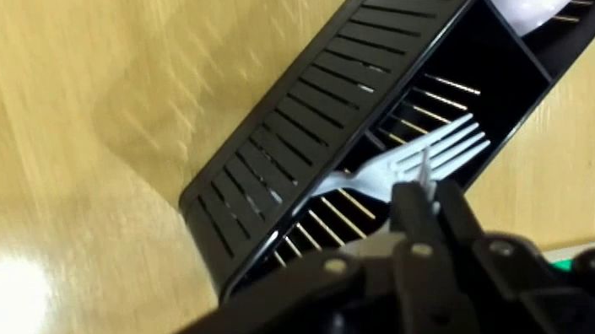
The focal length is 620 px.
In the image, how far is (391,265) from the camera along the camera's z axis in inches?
4.89

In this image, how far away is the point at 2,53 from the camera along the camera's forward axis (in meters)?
0.283

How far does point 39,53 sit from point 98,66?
26 millimetres

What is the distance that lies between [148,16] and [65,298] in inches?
6.08

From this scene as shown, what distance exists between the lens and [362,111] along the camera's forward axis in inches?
9.75

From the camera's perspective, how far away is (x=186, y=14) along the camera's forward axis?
0.308 metres

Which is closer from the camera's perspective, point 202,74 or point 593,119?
point 202,74

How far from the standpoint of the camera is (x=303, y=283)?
11.5 centimetres

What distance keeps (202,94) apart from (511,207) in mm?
249

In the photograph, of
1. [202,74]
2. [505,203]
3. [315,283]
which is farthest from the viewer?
[505,203]

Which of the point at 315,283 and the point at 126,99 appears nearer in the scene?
the point at 315,283

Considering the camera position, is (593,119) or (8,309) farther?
(593,119)

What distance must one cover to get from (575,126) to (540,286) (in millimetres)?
375

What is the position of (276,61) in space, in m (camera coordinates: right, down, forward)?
(-0.011, -0.057, 0.333)

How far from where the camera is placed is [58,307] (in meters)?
0.331

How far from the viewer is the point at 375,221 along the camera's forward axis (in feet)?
0.938

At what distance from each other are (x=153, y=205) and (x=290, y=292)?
0.768ft

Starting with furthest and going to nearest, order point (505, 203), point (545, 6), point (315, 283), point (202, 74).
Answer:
point (505, 203) → point (202, 74) → point (545, 6) → point (315, 283)

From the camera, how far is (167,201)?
1.101ft

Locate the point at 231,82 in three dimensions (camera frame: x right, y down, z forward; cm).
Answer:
(-3.5, -4.5, 32.8)

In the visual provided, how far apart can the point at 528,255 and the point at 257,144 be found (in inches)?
7.45

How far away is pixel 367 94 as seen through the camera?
0.254 m

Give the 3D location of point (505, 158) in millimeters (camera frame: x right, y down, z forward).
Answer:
(145, -6, 431)
